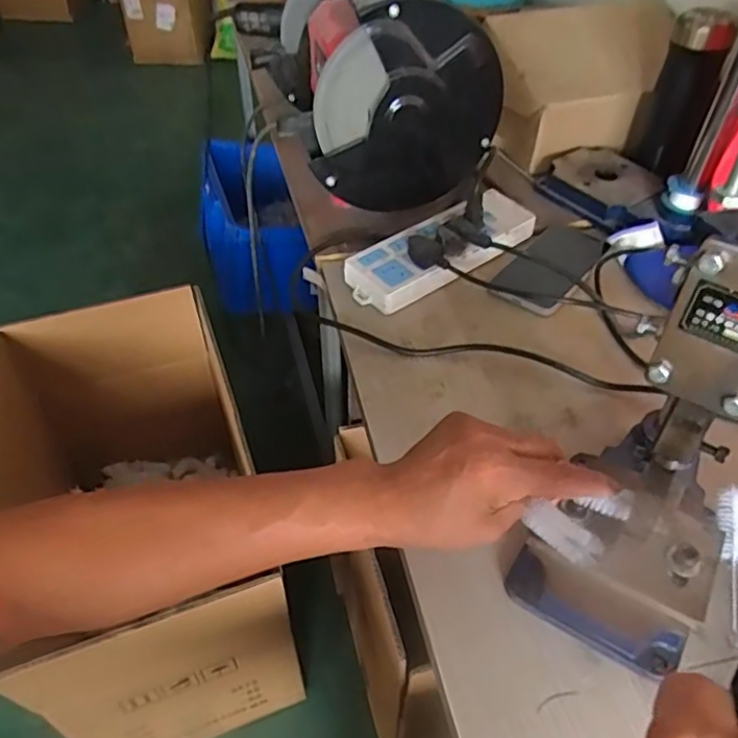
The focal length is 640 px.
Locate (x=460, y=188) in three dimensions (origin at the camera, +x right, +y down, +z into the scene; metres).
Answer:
(0.113, -0.223, 0.788)

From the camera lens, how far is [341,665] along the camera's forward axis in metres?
1.089

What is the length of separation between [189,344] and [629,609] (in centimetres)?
90.0

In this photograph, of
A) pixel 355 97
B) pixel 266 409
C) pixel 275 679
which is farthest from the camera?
pixel 266 409

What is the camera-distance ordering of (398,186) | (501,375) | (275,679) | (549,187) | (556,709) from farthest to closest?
(275,679), (549,187), (398,186), (501,375), (556,709)

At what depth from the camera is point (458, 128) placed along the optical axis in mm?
737

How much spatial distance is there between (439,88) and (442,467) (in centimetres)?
47.2

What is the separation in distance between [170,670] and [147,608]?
0.463 m

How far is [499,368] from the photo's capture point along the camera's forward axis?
603 millimetres

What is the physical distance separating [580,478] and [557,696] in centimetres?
14.0

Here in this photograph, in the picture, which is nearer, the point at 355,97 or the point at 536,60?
the point at 355,97

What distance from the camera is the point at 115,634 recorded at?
25.75 inches

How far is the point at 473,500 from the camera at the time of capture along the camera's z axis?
384 millimetres

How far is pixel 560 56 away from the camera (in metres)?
0.886

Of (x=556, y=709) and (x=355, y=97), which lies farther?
(x=355, y=97)

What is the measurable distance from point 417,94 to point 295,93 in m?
0.302

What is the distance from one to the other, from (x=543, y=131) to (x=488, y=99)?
16.3 centimetres

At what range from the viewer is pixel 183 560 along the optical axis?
37.7cm

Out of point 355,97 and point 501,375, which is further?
point 355,97

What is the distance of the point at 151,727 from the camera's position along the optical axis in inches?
35.27

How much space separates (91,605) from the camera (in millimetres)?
365

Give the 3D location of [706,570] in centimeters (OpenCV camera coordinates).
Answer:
(22.2, 13.3, 42.0)

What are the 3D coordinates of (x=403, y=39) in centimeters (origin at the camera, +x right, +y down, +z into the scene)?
(3.6, -33.5, 65.1)
